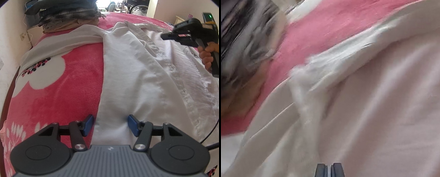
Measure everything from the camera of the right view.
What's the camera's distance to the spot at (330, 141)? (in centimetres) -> 21.5
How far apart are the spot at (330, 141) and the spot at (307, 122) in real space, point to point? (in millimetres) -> 32
